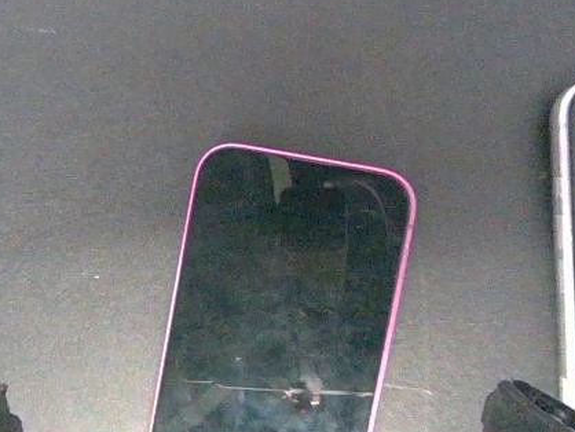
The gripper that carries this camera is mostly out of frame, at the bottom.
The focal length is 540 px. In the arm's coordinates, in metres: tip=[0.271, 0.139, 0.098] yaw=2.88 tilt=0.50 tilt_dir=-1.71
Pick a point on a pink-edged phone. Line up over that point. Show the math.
Pink-edged phone: at (284, 335)
Where the gripper would land: (267, 334)
Offset right in the picture ≈ 0.005 m
Offset up in the picture ≈ 0.000 m
Picture right, in the arm's axes = (cos(yaw), sin(yaw)) = (cos(2.88), sin(2.88)) = (-0.966, 0.259)
Picture up, in the arm's axes = (-sin(yaw), cos(yaw)) = (-0.259, -0.966)
Move = offset right × picture right + offset up × picture up = 0.005 × (-0.966, 0.259) + 0.000 × (-0.259, -0.966) = (-0.005, 0.001) m
Goal = tip + move = (0.271, 0.139) + (-0.005, 0.001) = (0.266, 0.140) m
Distance to move = √((-0.005)² + 0.001²) = 0.005 m
Lined up before the move (within 0.02 m)? 0.005 < 0.02, so yes
